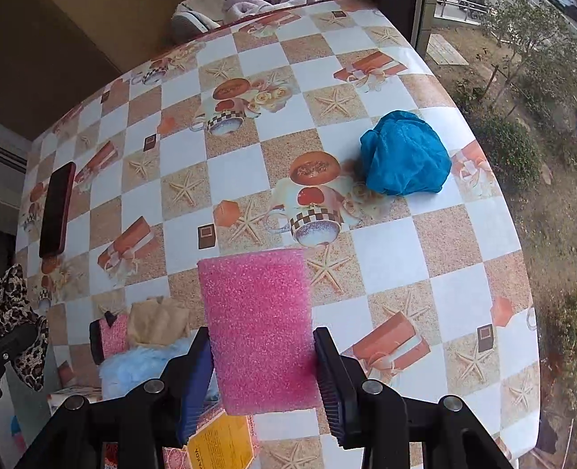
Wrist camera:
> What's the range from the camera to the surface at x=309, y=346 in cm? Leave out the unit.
10.3
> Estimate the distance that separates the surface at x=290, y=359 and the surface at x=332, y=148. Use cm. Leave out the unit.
24.3
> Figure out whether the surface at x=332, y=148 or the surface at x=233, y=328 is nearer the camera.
surface at x=233, y=328
